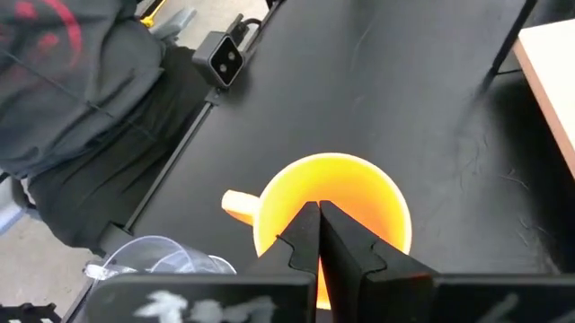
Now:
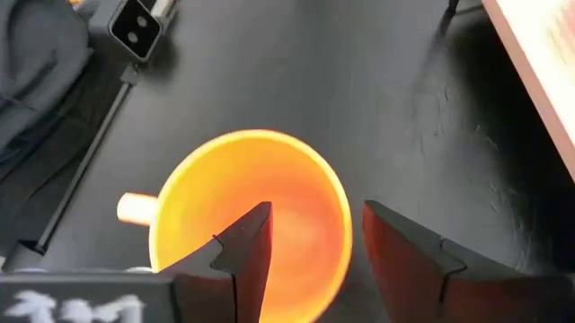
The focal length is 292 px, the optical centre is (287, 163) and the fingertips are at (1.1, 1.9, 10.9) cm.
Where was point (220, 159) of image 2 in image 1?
[310, 171]
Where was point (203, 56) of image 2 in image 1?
[273, 87]
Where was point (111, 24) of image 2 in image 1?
[211, 57]
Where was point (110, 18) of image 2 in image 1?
[211, 52]
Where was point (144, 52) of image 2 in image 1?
[228, 80]
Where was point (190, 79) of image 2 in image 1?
[261, 104]
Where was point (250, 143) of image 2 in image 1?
[336, 162]
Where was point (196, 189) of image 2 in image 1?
[286, 192]
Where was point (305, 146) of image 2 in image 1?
[380, 171]
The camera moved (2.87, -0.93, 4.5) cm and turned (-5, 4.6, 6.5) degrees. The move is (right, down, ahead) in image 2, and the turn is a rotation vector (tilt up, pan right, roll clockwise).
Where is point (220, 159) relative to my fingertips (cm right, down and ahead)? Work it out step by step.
In image 1: (310, 171)
Lens distortion: small
Without the rotation = (310, 171) rotated by (5, -4.6, -6.5) degrees = (286, 144)
Disparity in x = 286 - 220 = 66 px
Pixels from centre = 286 - 287 = -1 px
Depth = (focal length × move right - pixels from centre × move ahead) / disparity = (292 × 2.87 - (-1) × 4.5) / 66 = (838.04 - (-4.5)) / 66 = 842.54 / 66 = 12.8 cm
Right of the camera = (x - centre x) × depth / focal length = (220 - 287) × 12.8 / 292 = -2.9 cm
Down from the camera = (y - centre y) × depth / focal length = (159 - 163) × 12.8 / 292 = -0.2 cm
From the fingertips = (right, down, depth) - fingertips = (-2.9, -0.2, 12.8) - (1.1, 1.9, 10.9) = (-4.0, -2.1, 1.9) cm
Would the fingertips close on that exact spot? no
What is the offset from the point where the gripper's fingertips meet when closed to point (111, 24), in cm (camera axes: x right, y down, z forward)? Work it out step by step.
In image 1: (211, 57)
Lens distortion: small
Without the rotation = (211, 57) rotated by (5, -4.6, -6.5) degrees = (168, 35)
Disparity in x = 168 - 111 = 57 px
Pixels from centre = 168 - 287 = -119 px
Depth = (focal length × move right - pixels from centre × move ahead) / disparity = (292 × 2.87 - (-119) × 4.5) / 57 = (838.04 - (-535.5)) / 57 = 1373.54 / 57 = 24.1 cm
Right of the camera ≈ -14.7 cm
Down from the camera ≈ -11.6 cm
From the fingertips = (right, down, depth) - fingertips = (-14.7, -11.6, 24.1) - (1.1, 1.9, 10.9) = (-15.8, -13.5, 13.2) cm
Would the fingertips close on that exact spot? no
